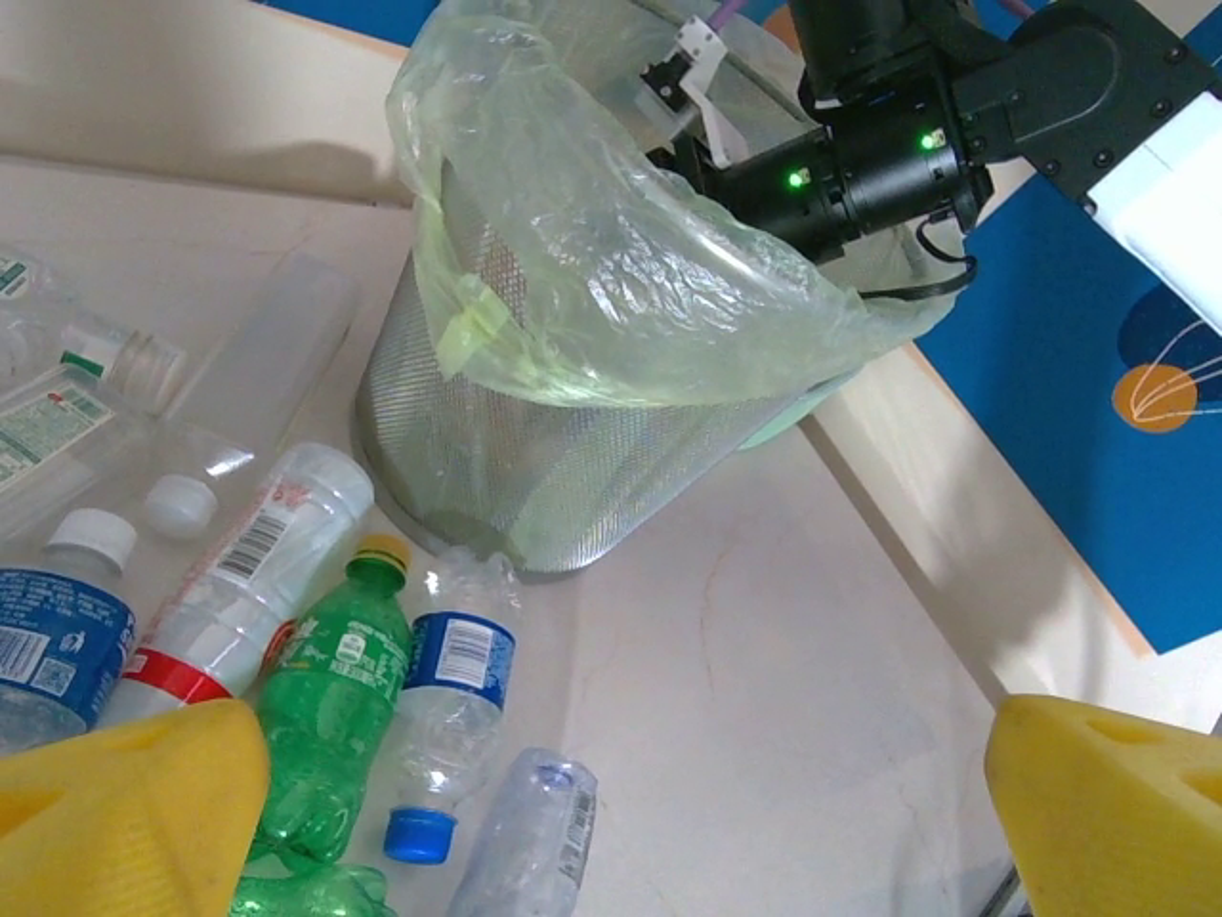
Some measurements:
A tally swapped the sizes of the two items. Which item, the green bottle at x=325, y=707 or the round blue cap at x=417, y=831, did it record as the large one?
the round blue cap
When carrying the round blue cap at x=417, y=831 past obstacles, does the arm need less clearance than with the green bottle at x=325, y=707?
yes
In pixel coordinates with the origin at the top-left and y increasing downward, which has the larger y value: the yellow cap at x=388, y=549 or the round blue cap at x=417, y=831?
the round blue cap
